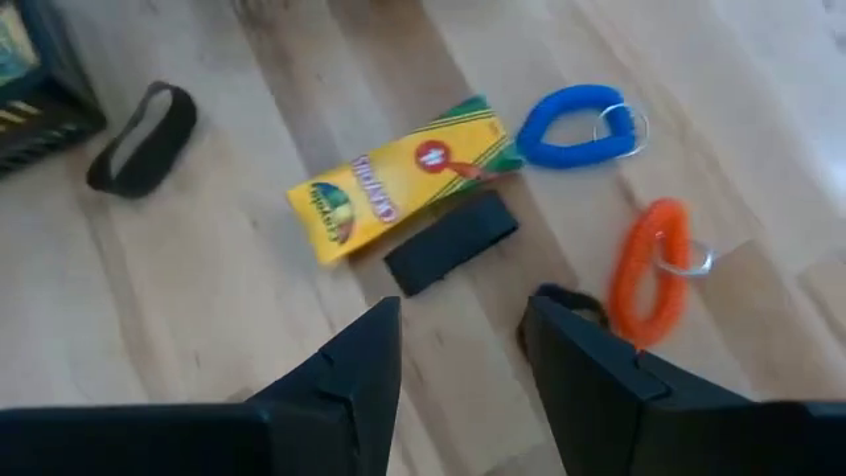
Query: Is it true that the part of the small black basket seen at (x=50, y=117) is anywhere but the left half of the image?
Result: No
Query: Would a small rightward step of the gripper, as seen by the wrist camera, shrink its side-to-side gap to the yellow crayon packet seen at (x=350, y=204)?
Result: No
